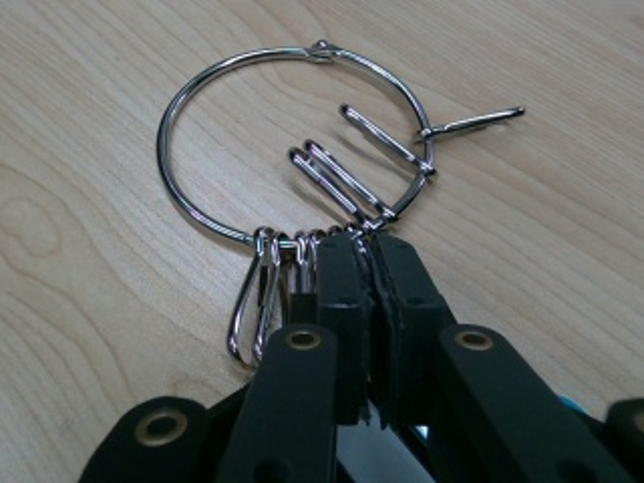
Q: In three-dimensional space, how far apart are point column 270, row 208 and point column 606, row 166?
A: Roughly 11.2 cm.
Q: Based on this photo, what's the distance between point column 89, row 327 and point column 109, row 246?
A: roughly 2.3 cm
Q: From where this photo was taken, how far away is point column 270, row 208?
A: Point column 270, row 208 sits about 13.2 cm away.
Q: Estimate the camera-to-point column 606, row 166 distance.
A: It's roughly 14.4 cm from the lens.
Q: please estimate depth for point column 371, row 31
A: 17.0 cm or so.
